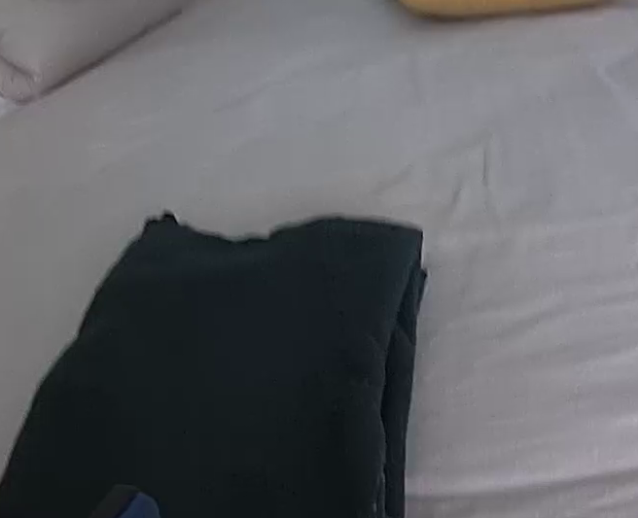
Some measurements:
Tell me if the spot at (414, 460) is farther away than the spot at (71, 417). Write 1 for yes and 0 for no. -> 0
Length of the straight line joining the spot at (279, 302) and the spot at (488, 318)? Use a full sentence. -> From the spot at (279, 302) to the spot at (488, 318) it is 5.1 inches.
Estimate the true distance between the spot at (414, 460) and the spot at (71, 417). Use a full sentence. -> A string stretched from the spot at (414, 460) to the spot at (71, 417) would measure 8.0 inches.
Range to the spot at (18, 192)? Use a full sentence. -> Along the camera's viewing axis, the spot at (18, 192) is 28.7 inches out.
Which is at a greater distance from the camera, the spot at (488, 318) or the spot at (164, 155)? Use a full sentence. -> Comparing the spot at (488, 318) with the spot at (164, 155), the object at greater depth is the spot at (164, 155).
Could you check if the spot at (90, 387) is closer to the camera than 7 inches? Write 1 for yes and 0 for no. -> 0
